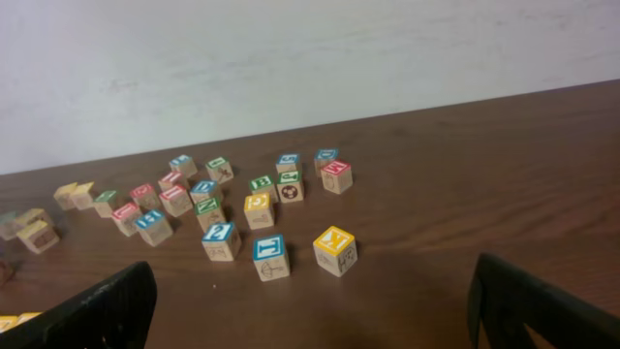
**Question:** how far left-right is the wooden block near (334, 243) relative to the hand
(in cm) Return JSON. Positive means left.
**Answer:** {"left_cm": -2.5}

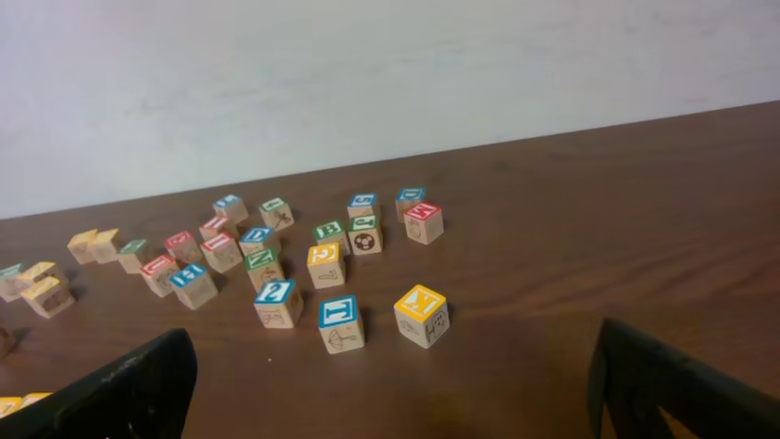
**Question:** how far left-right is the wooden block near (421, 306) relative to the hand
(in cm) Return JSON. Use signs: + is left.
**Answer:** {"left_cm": -2.5}

